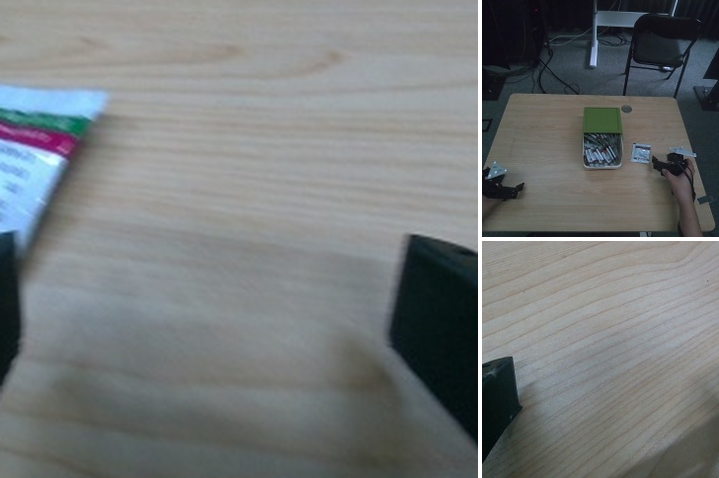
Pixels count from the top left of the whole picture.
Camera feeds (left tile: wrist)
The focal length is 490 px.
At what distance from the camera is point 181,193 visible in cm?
13.5

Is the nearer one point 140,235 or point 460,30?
point 140,235

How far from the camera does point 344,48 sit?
6.70 inches

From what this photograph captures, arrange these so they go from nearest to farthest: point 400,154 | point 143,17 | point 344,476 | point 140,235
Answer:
point 344,476
point 140,235
point 400,154
point 143,17

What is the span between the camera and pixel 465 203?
0.139m

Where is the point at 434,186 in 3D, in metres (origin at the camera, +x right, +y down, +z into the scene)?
(0.051, -0.014, 0.141)

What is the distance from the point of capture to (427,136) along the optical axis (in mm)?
151

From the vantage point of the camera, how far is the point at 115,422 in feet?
0.333

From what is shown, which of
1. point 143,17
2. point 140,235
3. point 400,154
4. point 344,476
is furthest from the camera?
point 143,17

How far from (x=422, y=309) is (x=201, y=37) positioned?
12.4 centimetres

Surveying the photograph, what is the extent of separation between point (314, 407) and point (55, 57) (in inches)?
5.45

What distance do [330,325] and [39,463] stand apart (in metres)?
0.071

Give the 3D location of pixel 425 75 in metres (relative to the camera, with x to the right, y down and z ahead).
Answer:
(0.057, -0.051, 0.164)

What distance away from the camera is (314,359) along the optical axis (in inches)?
4.45

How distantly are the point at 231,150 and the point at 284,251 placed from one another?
0.036 m

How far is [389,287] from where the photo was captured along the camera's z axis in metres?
0.124

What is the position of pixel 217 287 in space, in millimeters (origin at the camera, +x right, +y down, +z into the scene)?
(-6, 12, 120)

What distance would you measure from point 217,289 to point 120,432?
39 millimetres

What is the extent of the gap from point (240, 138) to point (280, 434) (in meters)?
0.082

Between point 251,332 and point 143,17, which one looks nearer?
point 251,332

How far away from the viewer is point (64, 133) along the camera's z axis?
0.129m

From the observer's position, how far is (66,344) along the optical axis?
0.359 ft

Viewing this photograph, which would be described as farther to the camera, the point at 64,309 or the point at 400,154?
the point at 400,154
